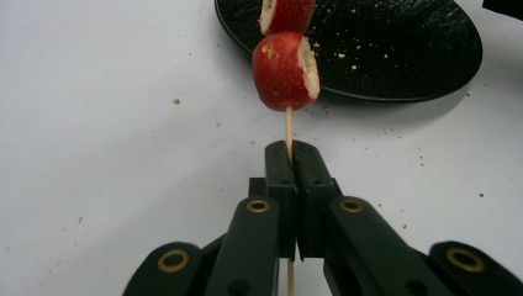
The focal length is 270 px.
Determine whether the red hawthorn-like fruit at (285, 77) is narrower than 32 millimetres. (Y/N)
Y

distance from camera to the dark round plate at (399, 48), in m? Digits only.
0.207

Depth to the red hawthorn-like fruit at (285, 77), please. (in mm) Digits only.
82

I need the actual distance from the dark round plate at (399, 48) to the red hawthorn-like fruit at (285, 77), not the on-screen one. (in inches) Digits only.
6.7

